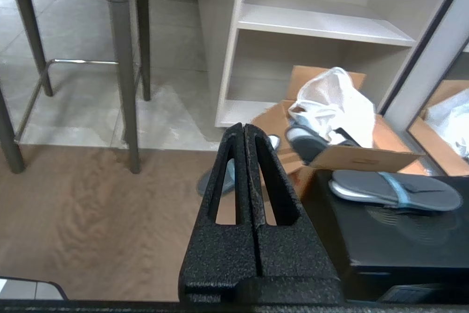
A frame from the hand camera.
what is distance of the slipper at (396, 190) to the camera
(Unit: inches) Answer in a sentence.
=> The distance from the camera to the slipper at (396, 190) is 25.8 in.
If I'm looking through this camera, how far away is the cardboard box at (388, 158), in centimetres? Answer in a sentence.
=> Looking through the camera, the cardboard box at (388, 158) is about 69.3 cm away.
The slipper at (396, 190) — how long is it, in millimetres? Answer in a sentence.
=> The real-world length of the slipper at (396, 190) comes to approximately 301 mm.
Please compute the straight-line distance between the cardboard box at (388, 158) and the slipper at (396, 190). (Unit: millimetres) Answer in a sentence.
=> A straight line from the cardboard box at (388, 158) to the slipper at (396, 190) would be 80 mm long.
